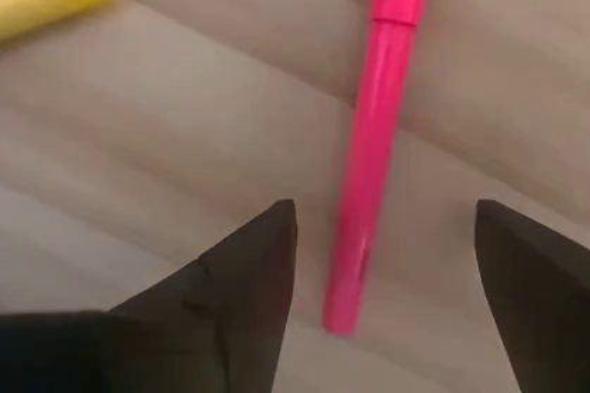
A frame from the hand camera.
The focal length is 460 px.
- measured fingertip distance to the pink marker seen at 380,97 (mm): 30
